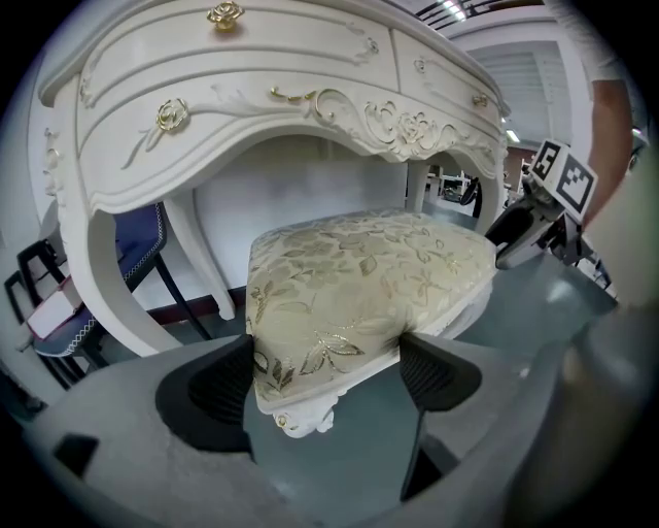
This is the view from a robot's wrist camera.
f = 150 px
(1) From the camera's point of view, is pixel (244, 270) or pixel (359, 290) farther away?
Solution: Pixel (244, 270)
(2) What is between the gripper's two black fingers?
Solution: The near end of a cushioned stool is between the fingers.
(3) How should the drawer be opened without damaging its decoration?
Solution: Pull the knob gently and straight out.
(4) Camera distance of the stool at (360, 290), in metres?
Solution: 0.093 m
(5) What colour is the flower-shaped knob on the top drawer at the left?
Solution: The flower-shaped knob is gold.
